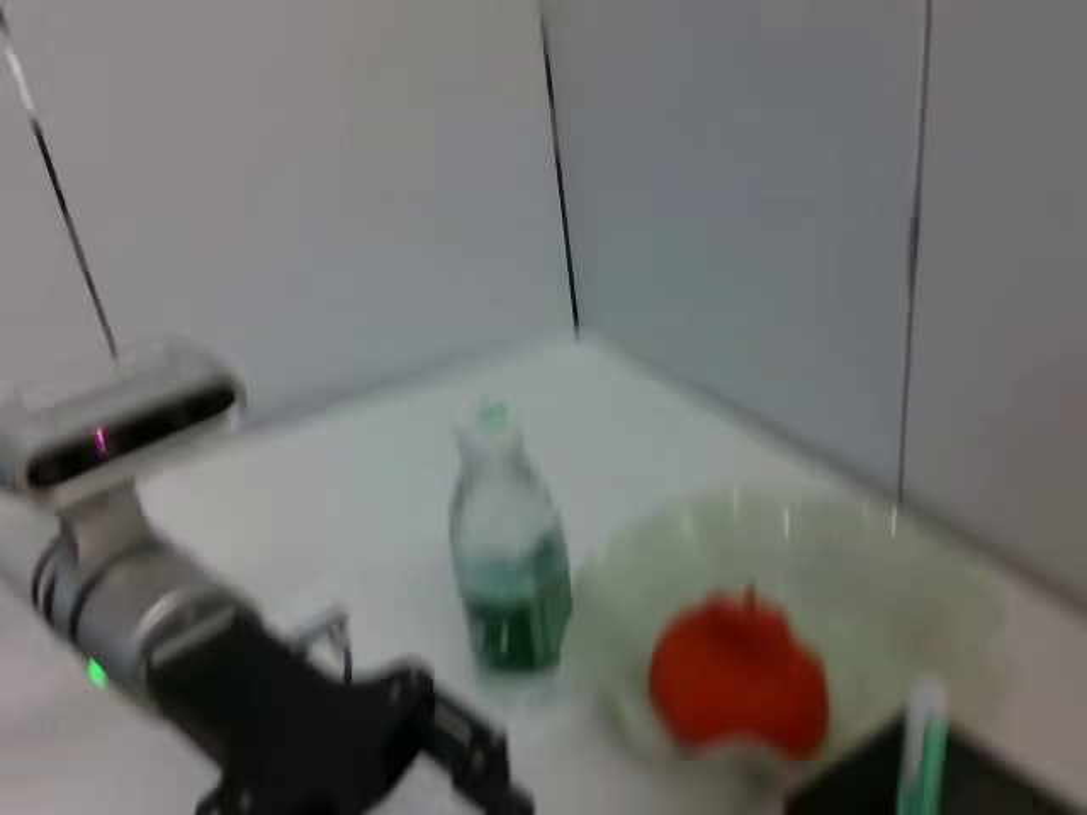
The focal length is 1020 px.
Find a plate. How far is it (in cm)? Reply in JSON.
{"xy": [882, 578], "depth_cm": 57.8}
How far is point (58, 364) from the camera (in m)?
0.82
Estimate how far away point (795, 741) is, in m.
0.48
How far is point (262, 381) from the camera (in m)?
0.89
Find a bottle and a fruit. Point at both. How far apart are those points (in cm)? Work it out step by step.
Bottle: at (505, 559), depth ≈ 50.8 cm
Fruit: at (741, 674), depth ≈ 49.5 cm
Gap across the image ≈ 12.6 cm
Depth gap = 50.8 − 49.5 = 1.3 cm
Straight-line distance = √(gap across the image² + depth gap²) = √(12.6² + 1.3²) = 12.7 cm
